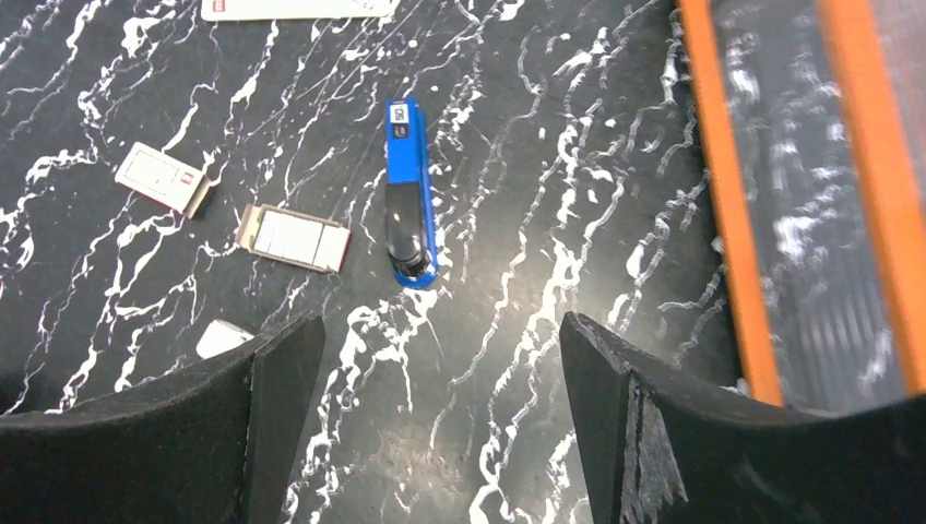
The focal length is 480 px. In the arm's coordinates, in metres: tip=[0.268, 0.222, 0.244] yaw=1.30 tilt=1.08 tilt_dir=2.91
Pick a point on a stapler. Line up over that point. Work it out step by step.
Stapler: at (410, 191)
Going straight down, the gripper lands at: (470, 347)
Error right in the image ≈ -0.039 m
Error up in the image ≈ 0.108 m
Image right, in the arm's axes = (cos(yaw), sin(yaw)) = (cos(1.30), sin(1.30)) = (0.267, 0.964)
Image up, in the arm's axes = (-sin(yaw), cos(yaw)) = (-0.964, 0.267)
Move = error right × image right + error up × image up = -0.039 × (0.267, 0.964) + 0.108 × (-0.964, 0.267) = (-0.115, -0.009) m
Goal = tip + move = (0.268, 0.222) + (-0.115, -0.009) = (0.153, 0.213) m
Distance to move = √((-0.115)² + (-0.009)²) = 0.115 m
Already lined up (within 0.02 m)? 0.115 ≥ 0.02, so no
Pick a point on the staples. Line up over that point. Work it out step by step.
Staples: at (296, 237)
Going straight down, the gripper lands at: (470, 347)
Error right in the image ≈ -0.142 m
Error up in the image ≈ 0.090 m
Image right, in the arm's axes = (cos(yaw), sin(yaw)) = (cos(1.30), sin(1.30)) = (0.267, 0.964)
Image up, in the arm's axes = (-sin(yaw), cos(yaw)) = (-0.964, 0.267)
Move = error right × image right + error up × image up = -0.142 × (0.267, 0.964) + 0.090 × (-0.964, 0.267) = (-0.125, -0.113) m
Goal = tip + move = (0.268, 0.222) + (-0.125, -0.113) = (0.143, 0.109) m
Distance to move = √((-0.125)² + (-0.113)²) = 0.169 m
Already lined up (within 0.02 m)? 0.169 ≥ 0.02, so no
